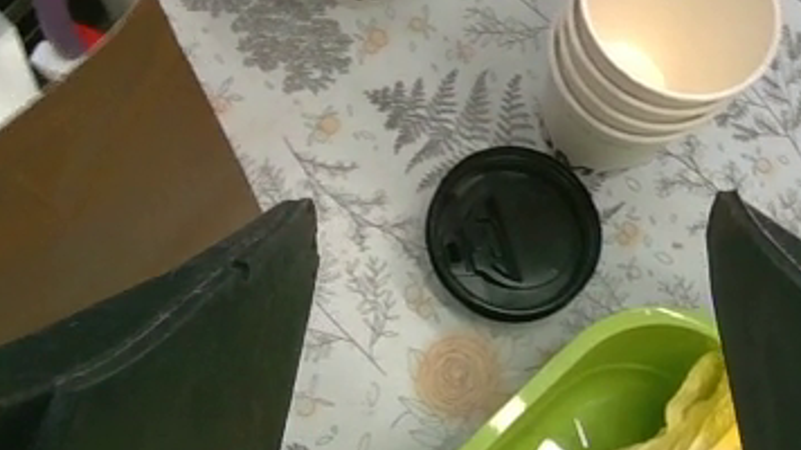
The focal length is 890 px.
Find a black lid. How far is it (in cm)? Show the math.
Position in the image: (511, 226)
Edges: (451, 172), (575, 296)
Size in the image = √((575 − 451)² + (296 − 172)²) = 175 px
Physical size ≈ 9.1 cm
Distance from the camera = focal length × physical size / size in the image = 890 × 9.1 / 175 = 46.3 cm
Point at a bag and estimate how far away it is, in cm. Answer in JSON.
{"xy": [41, 203], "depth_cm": 21.9}
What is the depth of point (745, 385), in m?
0.128
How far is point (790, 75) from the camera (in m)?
0.550
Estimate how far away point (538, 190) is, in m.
0.480
